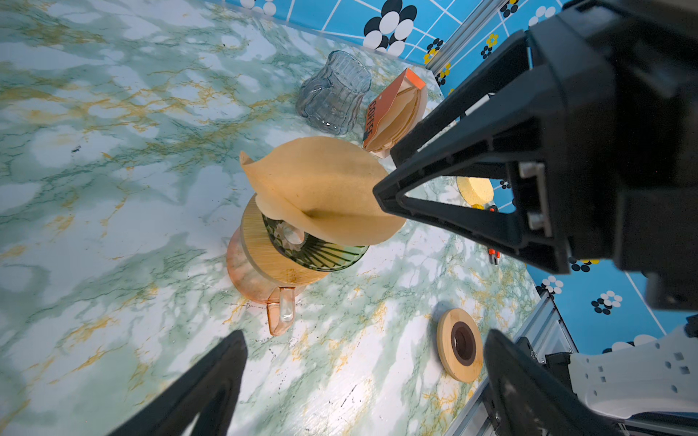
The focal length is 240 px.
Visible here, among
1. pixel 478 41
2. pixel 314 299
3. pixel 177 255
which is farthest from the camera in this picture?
pixel 478 41

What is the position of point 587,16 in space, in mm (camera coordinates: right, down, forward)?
(75, -58, 81)

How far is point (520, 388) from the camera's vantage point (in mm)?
78

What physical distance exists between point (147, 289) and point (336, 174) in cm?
22.5

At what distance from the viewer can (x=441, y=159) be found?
0.096 m

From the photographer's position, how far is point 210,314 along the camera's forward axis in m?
0.253

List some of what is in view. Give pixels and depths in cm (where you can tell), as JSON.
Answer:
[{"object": "green dripper", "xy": [321, 253]}, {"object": "counter", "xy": [113, 150], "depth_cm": 25.7}, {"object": "wooden ring", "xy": [264, 249]}, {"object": "filter pack", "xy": [393, 113], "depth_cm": 43.5}, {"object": "toppled glass jug", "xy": [333, 95]}, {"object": "orange server", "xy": [245, 271]}]

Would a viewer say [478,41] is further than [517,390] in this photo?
Yes

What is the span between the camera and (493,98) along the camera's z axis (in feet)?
0.254

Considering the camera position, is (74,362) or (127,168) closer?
(74,362)

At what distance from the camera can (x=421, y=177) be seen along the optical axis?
105 mm

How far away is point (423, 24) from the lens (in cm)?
67.1

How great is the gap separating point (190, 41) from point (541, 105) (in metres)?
0.459

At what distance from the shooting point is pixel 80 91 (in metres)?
0.260

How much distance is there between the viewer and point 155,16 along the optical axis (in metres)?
0.336

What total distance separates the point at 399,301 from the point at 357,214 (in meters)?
0.270

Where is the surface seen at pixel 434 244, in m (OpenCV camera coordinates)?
(0.140, 0.080, 0.488)

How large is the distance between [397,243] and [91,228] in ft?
1.248
